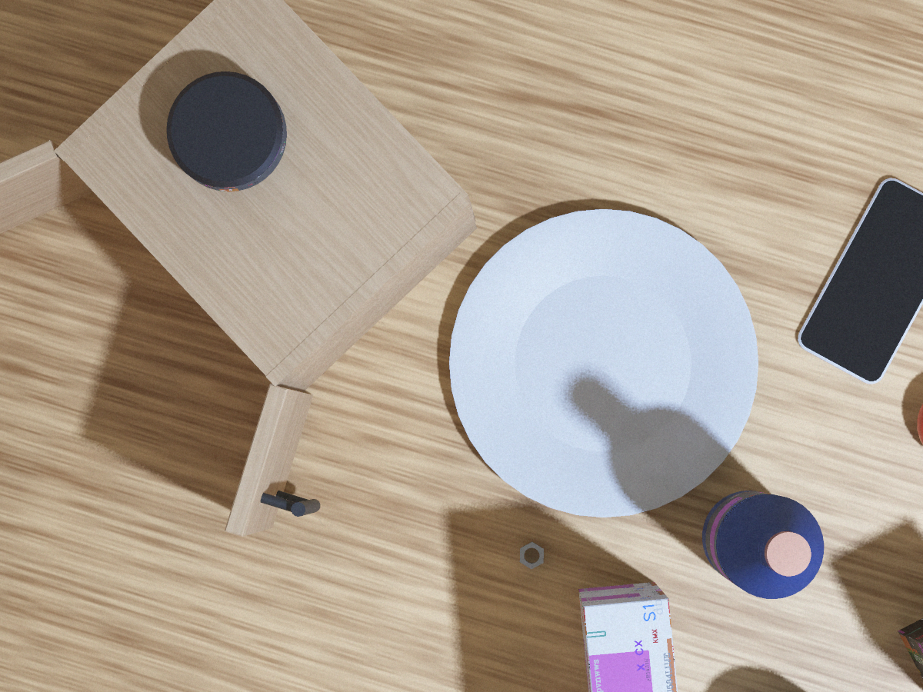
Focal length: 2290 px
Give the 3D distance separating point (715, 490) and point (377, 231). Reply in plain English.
Taking depth into account, point (715, 490) and point (377, 231) are 0.38 meters apart.
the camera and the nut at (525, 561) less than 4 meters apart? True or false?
True
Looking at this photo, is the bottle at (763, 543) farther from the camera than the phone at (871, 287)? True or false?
False
